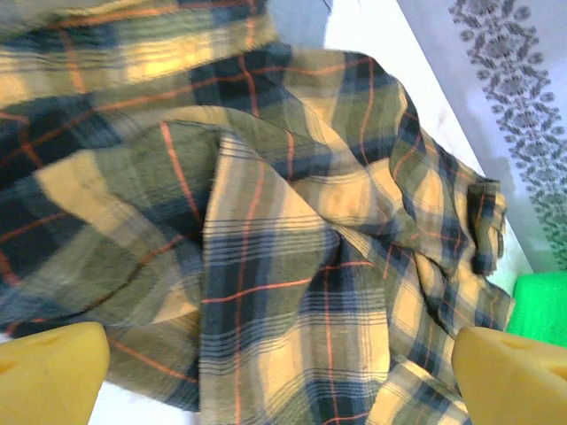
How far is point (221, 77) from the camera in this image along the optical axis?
214 mm

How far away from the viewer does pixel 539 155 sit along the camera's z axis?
0.506 metres

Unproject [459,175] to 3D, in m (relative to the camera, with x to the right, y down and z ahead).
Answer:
(0.254, -0.055, 0.484)

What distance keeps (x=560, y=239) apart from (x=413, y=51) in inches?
18.93

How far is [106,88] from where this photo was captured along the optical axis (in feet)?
0.575

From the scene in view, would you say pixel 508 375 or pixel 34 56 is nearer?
pixel 508 375

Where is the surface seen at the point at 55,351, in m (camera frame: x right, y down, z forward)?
(-0.048, 0.029, 0.074)

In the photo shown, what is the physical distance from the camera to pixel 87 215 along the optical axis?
0.159 metres

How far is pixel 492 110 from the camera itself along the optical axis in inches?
18.94

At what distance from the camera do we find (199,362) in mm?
214

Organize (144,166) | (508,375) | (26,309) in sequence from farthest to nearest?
(144,166)
(26,309)
(508,375)

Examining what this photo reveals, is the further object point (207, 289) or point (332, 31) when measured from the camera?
point (332, 31)

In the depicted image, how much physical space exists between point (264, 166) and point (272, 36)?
0.083 metres

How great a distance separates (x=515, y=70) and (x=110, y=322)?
20.01 inches

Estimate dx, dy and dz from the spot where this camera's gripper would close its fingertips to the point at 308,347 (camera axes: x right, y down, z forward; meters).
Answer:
(0.024, 0.073, 0.188)

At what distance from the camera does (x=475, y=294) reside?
50.5cm

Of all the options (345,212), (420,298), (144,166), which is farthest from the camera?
(420,298)

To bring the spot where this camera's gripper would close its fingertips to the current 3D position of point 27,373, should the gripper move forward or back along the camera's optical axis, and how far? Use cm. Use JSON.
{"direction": "back", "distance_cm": 2.8}

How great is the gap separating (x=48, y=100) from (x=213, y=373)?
174mm

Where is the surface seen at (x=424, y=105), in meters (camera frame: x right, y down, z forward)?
(0.184, -0.137, 0.433)

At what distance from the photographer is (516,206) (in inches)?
24.06

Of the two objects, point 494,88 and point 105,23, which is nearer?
point 105,23

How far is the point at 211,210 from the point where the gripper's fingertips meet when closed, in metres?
0.111

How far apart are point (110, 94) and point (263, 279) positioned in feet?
0.463

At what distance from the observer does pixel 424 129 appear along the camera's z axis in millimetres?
432

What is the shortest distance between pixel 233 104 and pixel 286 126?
0.042 meters

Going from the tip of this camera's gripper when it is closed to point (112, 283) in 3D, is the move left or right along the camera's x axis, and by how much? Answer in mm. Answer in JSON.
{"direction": "left", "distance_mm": 81}
